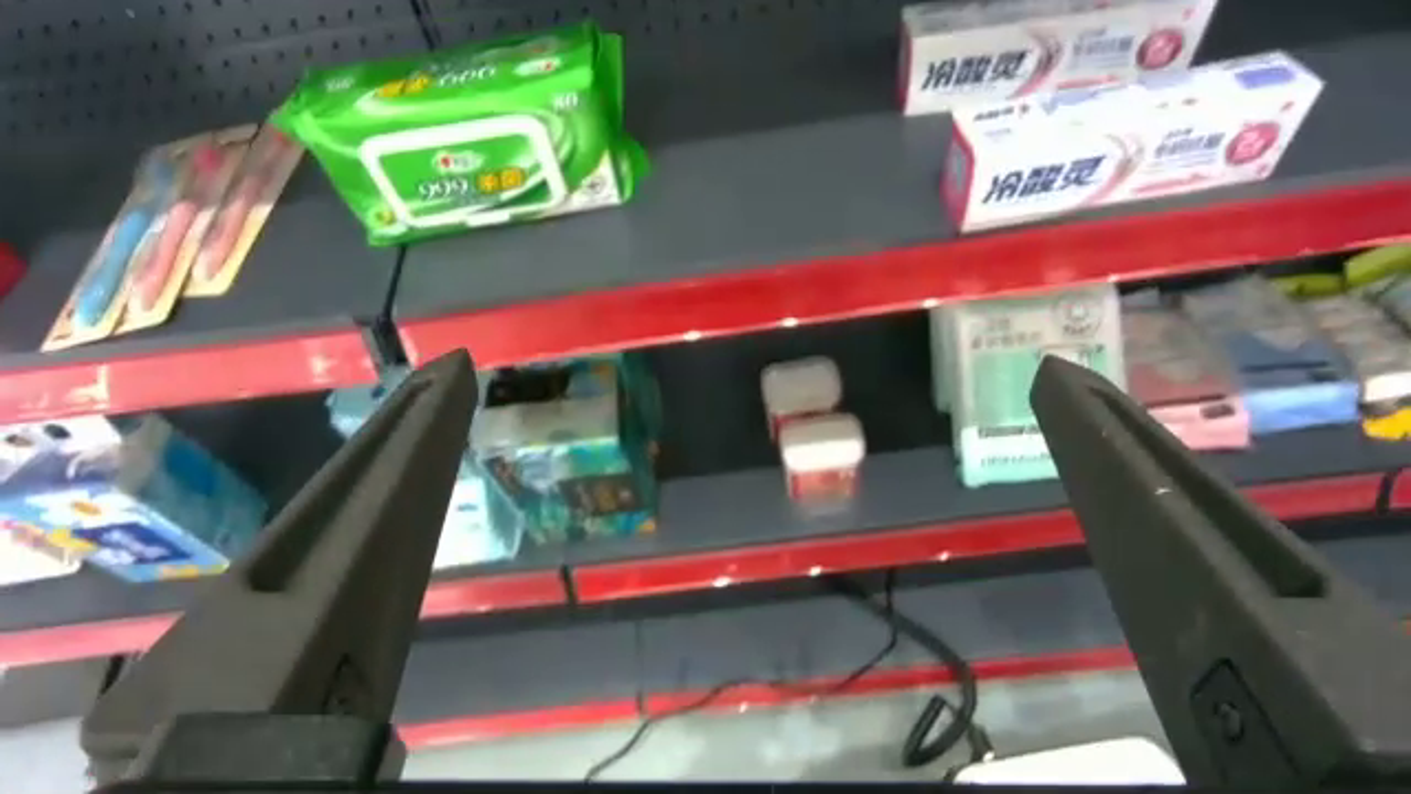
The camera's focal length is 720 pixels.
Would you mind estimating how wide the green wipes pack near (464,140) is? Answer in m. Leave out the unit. 0.107
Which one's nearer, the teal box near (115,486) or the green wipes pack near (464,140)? green wipes pack
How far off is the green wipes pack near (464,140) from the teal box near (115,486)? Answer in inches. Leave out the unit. 20.6
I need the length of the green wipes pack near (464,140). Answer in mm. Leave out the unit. 185
